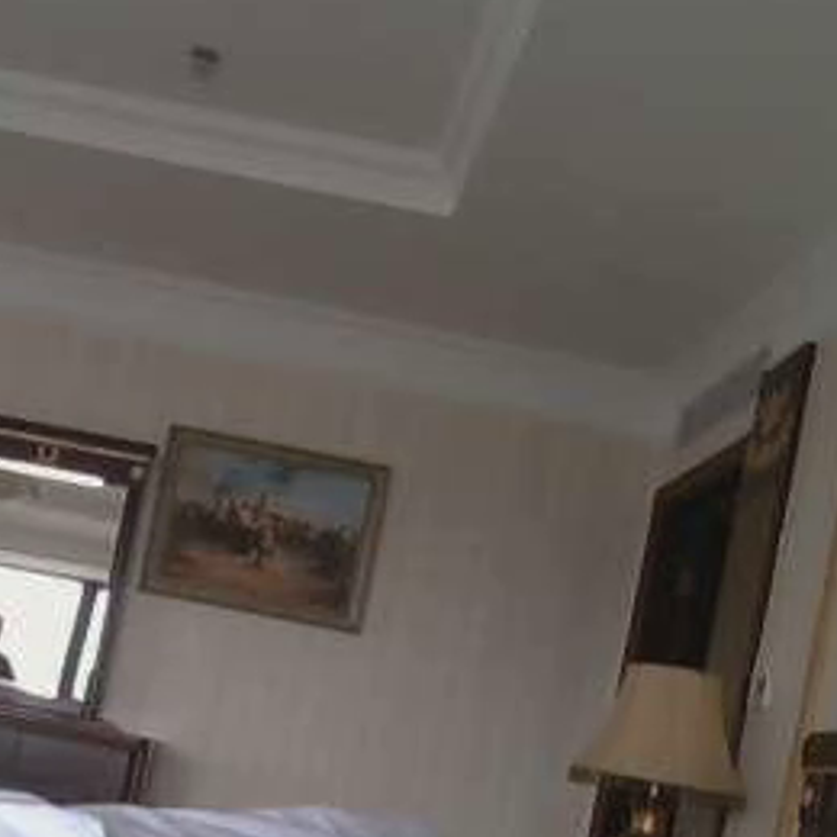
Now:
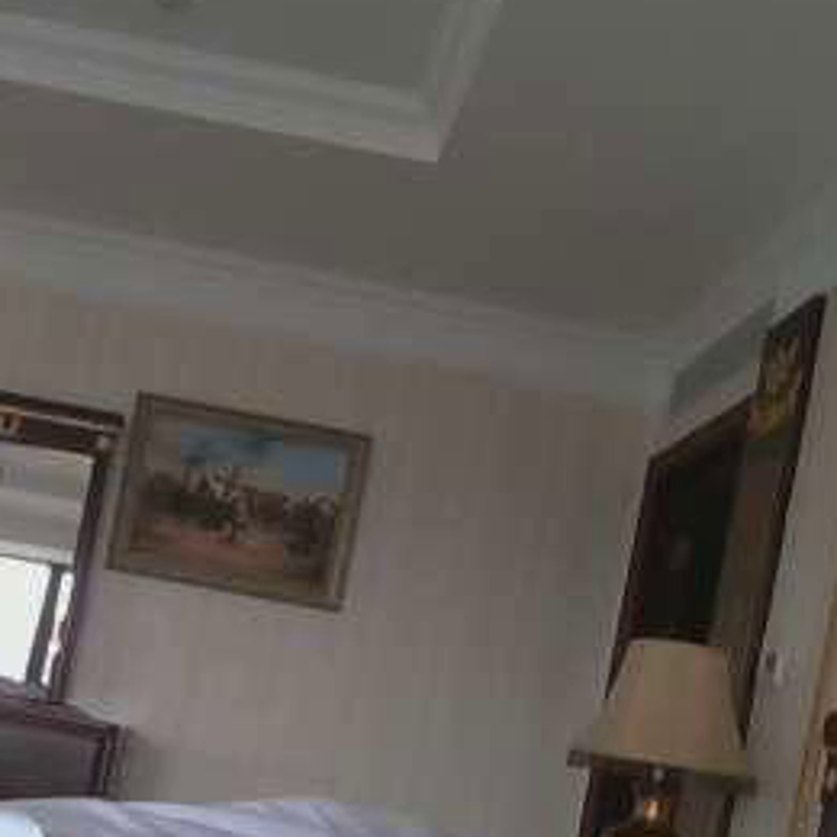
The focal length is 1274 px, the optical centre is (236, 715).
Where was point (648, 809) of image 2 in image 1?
[644, 823]
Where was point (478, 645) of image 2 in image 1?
[491, 666]
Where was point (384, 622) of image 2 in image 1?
[402, 644]
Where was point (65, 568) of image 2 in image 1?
[99, 587]
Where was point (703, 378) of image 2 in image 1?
[707, 414]
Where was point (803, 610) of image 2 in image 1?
[790, 638]
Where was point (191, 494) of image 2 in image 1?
[220, 520]
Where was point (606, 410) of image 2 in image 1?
[616, 443]
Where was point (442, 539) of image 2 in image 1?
[458, 565]
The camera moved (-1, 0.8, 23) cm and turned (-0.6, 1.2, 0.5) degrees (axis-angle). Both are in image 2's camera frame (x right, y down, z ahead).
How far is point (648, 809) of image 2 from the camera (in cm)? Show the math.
Match in image 1: (644, 823)
Lens distortion: small
Without the rotation = (644, 823) rotated by (0.6, -1.2, -0.5) degrees = (615, 805)
Shift in x = 615 − 648 = -33 px
Pixels from centre = 615 − 236 = 379 px
Depth = (focal length × move right − pixels from centre × move ahead) / shift = (1274 × (-1) − 379 × 23) / (-33) = (-1274 − 8717) / (-33) = -9991 / (-33) = 302.8 cm
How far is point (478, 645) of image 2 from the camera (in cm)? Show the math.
Match in image 1: (491, 666)
Lens distortion: small
Without the rotation = (491, 666) rotated by (0.6, -1.2, -0.5) degrees = (463, 651)
Shift in x = 463 − 478 = -15 px
Pixels from centre = 463 − 236 = 227 px
Depth = (focal length × move right − pixels from centre × move ahead) / shift = (1274 × (-1) − 227 × 23) / (-15) = (-1274 − 5221) / (-15) = -6495 / (-15) = 433.0 cm
